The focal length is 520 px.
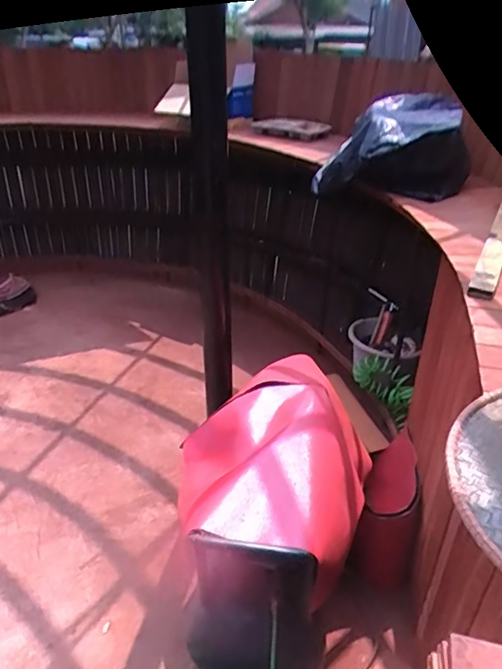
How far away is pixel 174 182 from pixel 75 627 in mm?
1983

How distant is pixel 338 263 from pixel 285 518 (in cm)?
143.7

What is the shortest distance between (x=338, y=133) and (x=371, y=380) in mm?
1012

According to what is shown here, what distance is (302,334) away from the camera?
2212 mm

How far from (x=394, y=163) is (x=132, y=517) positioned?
136.0 cm

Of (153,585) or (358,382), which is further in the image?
(358,382)

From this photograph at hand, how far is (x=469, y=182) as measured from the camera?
1726mm

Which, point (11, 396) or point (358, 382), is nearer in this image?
point (358, 382)

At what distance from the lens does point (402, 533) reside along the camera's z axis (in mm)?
1287

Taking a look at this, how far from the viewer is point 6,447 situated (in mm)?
1874

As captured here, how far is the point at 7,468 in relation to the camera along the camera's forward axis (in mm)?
1796

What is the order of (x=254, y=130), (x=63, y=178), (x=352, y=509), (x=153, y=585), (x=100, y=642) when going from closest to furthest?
(x=352, y=509) → (x=100, y=642) → (x=153, y=585) → (x=254, y=130) → (x=63, y=178)

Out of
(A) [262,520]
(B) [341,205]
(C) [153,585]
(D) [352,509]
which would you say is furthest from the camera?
(B) [341,205]

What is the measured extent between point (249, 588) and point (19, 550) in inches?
31.81

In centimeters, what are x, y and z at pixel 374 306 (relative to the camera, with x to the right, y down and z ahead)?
(50.9, -11.7, 213.6)

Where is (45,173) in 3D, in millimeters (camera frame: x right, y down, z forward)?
(-1002, -785, 2529)

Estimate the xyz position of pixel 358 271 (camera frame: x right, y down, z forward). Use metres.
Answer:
(0.440, -0.256, 2.115)

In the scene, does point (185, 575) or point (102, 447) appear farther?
point (102, 447)

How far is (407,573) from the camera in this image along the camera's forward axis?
1.28 metres

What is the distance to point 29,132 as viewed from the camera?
2488 millimetres

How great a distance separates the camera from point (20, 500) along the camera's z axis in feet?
5.42

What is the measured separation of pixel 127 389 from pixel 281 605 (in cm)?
133.1

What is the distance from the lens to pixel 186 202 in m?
2.67
